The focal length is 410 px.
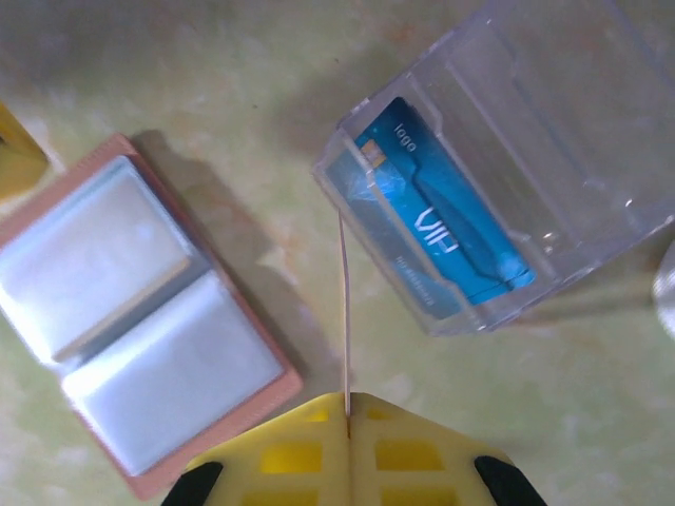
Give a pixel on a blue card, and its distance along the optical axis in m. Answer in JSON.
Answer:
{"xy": [443, 227], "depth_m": 0.167}

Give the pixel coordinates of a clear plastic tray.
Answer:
(574, 116)

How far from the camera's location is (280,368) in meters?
0.20

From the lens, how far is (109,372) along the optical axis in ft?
0.66

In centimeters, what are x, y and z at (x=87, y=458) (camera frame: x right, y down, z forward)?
(-13.4, 10.8, 21.5)

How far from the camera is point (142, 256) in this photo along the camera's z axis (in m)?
0.20

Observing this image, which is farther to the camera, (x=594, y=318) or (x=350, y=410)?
(x=594, y=318)

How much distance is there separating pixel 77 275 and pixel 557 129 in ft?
0.81

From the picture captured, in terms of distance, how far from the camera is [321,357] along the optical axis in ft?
0.69

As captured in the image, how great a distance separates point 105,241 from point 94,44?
0.10 m

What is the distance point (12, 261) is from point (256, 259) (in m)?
0.12

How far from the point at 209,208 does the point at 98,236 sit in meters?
0.06

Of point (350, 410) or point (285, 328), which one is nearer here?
point (350, 410)

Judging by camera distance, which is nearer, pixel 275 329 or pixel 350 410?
pixel 350 410

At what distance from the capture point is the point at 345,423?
2.96 inches

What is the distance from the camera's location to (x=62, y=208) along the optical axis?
0.20 m

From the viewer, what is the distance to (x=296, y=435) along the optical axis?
7.1 cm

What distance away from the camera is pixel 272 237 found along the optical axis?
20.9 cm

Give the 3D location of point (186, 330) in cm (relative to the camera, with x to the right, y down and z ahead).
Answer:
(-7.5, 3.7, 20.0)

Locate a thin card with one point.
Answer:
(346,316)
